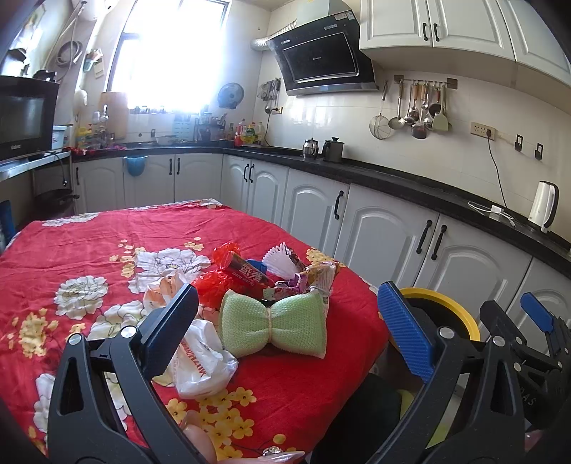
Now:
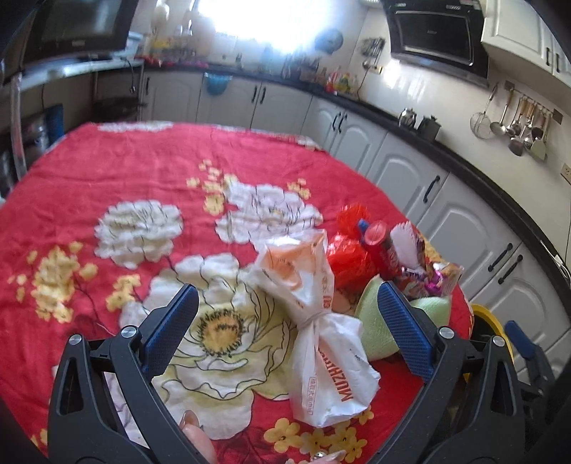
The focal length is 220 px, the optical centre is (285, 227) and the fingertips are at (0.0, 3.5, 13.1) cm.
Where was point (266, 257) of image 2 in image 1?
[148, 293]
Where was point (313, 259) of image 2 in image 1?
[168, 285]
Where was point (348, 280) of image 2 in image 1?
[213, 298]
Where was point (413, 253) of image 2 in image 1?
[291, 266]
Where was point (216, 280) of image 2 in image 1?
[126, 316]
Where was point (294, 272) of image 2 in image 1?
[161, 298]
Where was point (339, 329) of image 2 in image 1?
[190, 327]
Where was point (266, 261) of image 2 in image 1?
[148, 296]
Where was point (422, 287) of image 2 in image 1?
[283, 291]
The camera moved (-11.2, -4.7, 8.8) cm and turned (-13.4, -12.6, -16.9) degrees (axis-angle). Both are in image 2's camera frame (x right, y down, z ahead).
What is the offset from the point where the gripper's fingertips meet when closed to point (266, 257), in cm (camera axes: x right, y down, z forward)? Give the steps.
In image 1: (148, 293)
Lens distortion: too large to triangulate
Estimated depth: about 18.7 cm
Right of the camera = (x - centre x) * depth / focal length = (266 - 285) * 18.7 / 220 = -1.6 cm
Down from the camera = (y - centre y) * depth / focal length = (257 - 227) * 18.7 / 220 = 2.5 cm
Offset = (right, down, depth) - fingertips = (-1.6, 2.5, 18.7) - (0.0, 3.5, 13.1) = (-1.6, -1.0, 5.6) cm
Between the fingers? no
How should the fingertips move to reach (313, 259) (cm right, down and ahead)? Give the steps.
In image 1: (168, 285)
Lens distortion: too large to triangulate
Estimated depth: about 17.6 cm
Right of the camera = (x - centre x) * depth / focal length = (313 - 285) * 17.6 / 220 = 2.2 cm
Down from the camera = (y - centre y) * depth / focal length = (259 - 227) * 17.6 / 220 = 2.6 cm
Offset = (right, down, depth) - fingertips = (2.2, 2.6, 17.6) - (0.0, 3.5, 13.1) = (2.2, -0.9, 4.5) cm
Between the fingers? no
